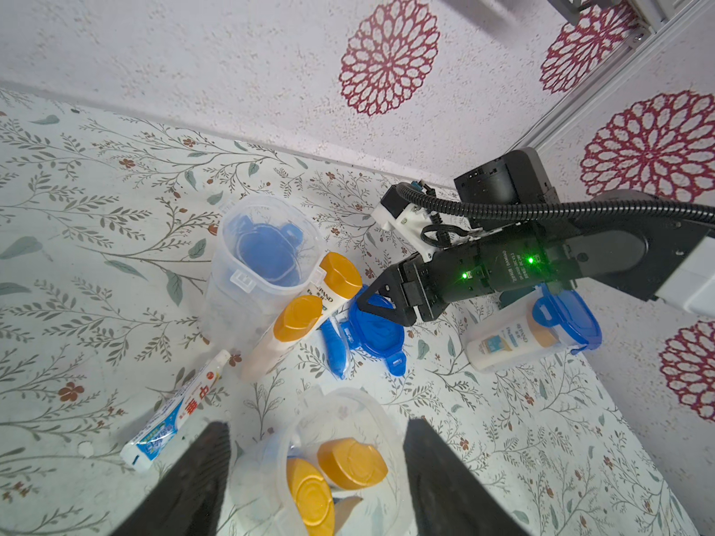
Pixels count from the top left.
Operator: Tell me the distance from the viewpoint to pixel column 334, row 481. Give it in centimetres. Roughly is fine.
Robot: 19
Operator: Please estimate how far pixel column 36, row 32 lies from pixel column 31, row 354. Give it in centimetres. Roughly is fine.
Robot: 33
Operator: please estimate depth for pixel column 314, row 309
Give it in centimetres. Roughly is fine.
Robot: 23
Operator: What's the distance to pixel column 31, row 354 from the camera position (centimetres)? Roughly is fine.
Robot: 21
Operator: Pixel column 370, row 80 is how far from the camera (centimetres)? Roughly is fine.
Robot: 51
